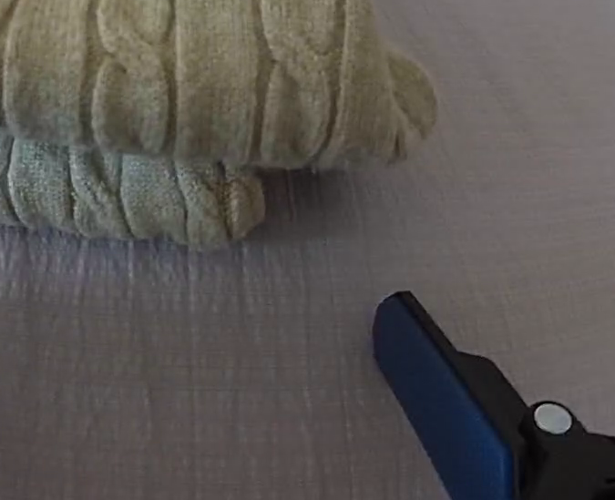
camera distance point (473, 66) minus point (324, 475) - 2.7 in.
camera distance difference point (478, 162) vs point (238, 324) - 1.6 in.
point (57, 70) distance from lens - 2.9 in.
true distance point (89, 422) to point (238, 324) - 1.5 in.
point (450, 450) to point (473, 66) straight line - 5.2 in.
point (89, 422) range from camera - 4.0 in.
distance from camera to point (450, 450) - 3.6 in.
